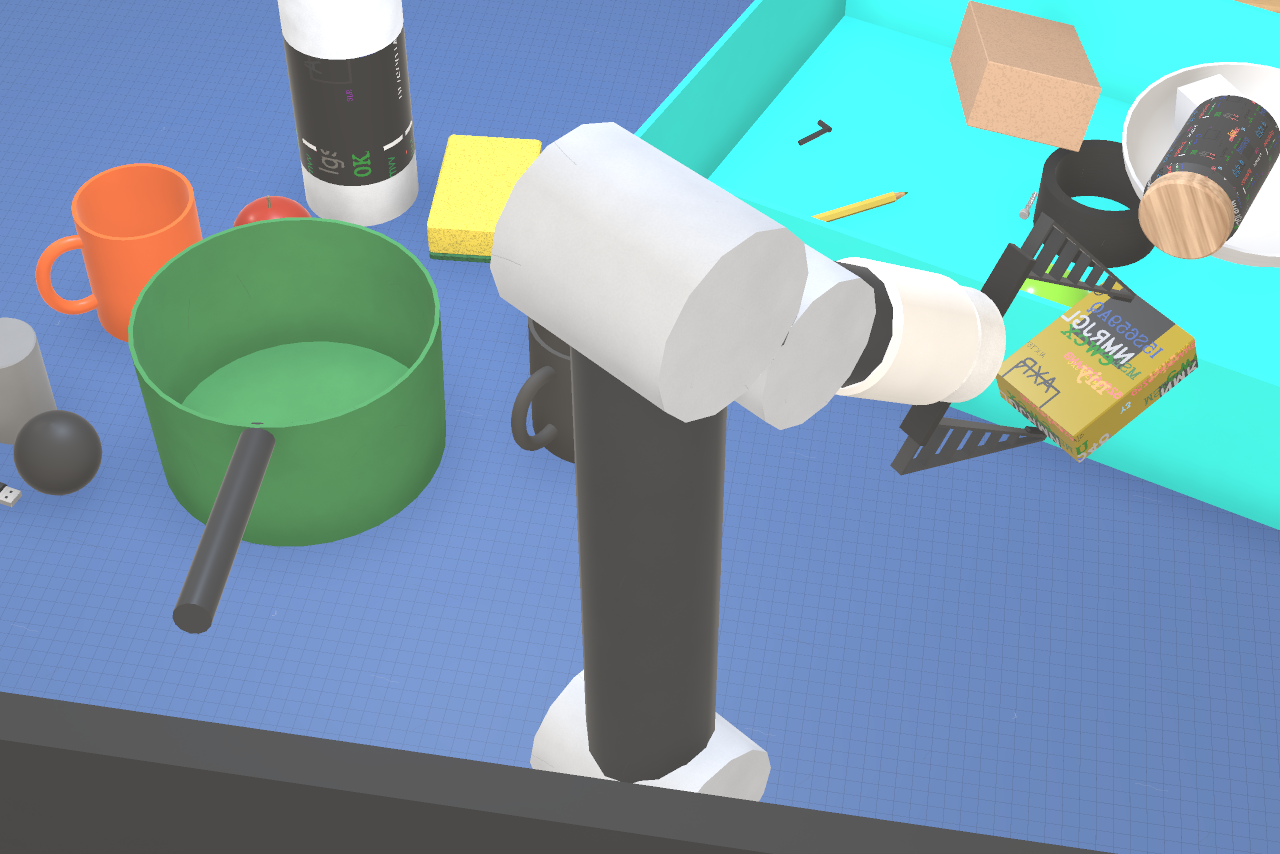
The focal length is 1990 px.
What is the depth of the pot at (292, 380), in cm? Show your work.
True span: about 22.9 cm
Opposite edges: (267, 220), (319, 543)
Span in pixels = sqrt((319 - 267)^2 + (543 - 220)^2) = 327 px
Depth = focal length * true span / span in pixels = 1990 * 22.9 / 327 = 139.4 cm
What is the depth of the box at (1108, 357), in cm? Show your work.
True span: about 9.7 cm
Opposite edges: (1030, 421), (1162, 314)
Span in pixels = sqrt((1162 - 1030)^2 + (421 - 314)^2) = 170 px
Depth = focal length * true span / span in pixels = 1990 * 9.7 / 170 = 113.5 cm
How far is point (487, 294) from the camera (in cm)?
147.8
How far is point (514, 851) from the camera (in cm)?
70.7
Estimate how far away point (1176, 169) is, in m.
1.35
